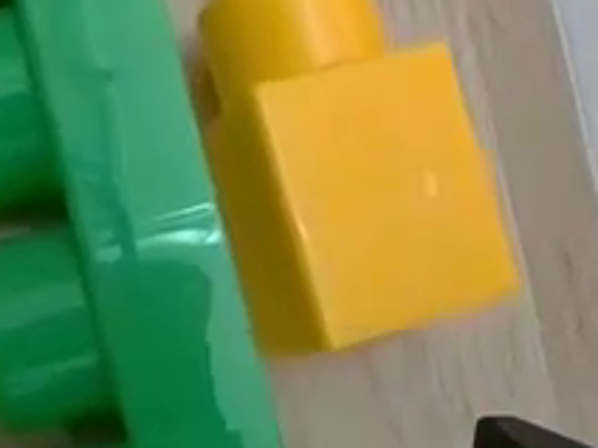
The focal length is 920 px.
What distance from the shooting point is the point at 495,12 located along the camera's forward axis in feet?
0.603

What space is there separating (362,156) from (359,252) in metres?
0.014

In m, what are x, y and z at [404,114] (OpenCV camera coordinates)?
(0.014, -0.015, 0.135)

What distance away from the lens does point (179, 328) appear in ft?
0.379

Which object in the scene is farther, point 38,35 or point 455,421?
point 455,421

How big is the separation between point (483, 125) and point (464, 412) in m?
0.053

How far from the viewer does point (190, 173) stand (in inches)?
4.73

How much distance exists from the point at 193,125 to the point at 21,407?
0.142 feet

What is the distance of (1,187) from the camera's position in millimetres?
119

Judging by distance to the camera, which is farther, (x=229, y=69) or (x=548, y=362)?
(x=548, y=362)

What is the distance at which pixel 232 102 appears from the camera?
132 mm

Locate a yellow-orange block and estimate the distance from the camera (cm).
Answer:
(362, 184), 13.1 cm

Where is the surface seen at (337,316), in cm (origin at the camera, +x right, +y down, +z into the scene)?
(0.5, 1.3, 12.6)

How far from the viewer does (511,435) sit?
0.341 feet

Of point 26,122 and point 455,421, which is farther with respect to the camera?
point 455,421

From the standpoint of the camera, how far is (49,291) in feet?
0.372

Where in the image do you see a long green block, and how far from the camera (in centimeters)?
(136,325), 11.4 centimeters

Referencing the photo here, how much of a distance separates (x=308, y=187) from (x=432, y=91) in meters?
0.024

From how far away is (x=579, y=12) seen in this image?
18.6 centimetres
